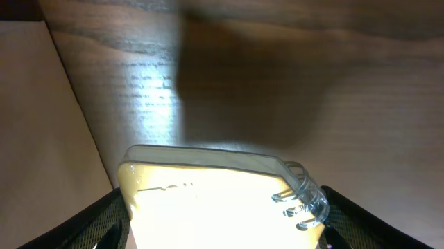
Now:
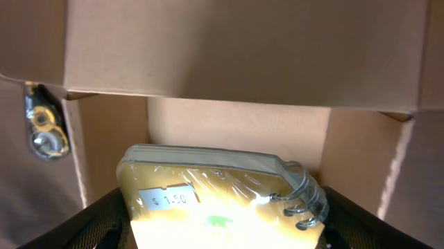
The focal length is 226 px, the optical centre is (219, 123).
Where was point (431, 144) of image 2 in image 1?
[239, 115]
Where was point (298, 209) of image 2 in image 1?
moved
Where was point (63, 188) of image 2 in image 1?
out of view
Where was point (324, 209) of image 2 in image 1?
on the gripper
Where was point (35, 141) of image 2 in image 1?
out of view
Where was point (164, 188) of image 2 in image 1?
moved
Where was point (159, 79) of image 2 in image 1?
out of view
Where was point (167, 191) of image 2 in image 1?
moved
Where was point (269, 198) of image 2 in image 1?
moved
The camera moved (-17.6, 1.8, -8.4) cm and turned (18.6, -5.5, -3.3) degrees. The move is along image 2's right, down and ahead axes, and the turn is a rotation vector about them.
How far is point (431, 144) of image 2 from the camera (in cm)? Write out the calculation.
In image 1: (239, 115)
Lens distortion: small
With the camera's turn undone = (239, 115) rotated by (-18.6, 5.5, 3.3) degrees = (261, 193)
Disparity in x = 261 - 431 = -170 px
Pixels from centre = 261 - 219 = 42 px
Depth = (focal length × move right - pixels from centre × move ahead) / disparity = (226 × (-17.6) - 42 × (-8.4)) / (-170) = (-3977.6 - (-352.8)) / (-170) = -3624.8 / (-170) = 21.3 cm
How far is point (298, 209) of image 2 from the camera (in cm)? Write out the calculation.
In image 1: it moved, so can't triangulate
Estimated depth ≈ 8.2 cm
